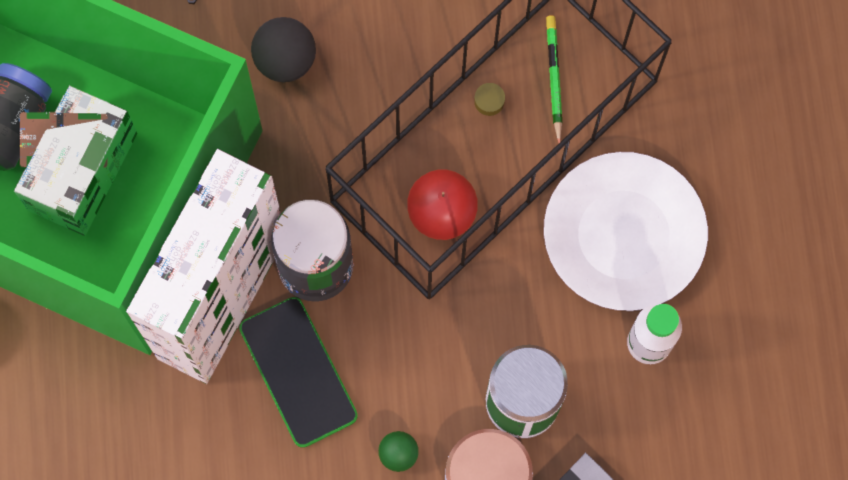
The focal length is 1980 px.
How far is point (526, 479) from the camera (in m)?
1.920
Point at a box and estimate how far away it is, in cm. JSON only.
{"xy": [209, 267], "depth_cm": 177.3}
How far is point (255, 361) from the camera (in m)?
1.975
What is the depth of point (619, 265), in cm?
200.6
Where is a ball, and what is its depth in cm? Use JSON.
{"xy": [398, 451], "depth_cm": 192.1}
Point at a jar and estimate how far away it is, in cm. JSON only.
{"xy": [312, 250], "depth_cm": 188.2}
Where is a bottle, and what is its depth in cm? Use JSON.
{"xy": [654, 333], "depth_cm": 188.6}
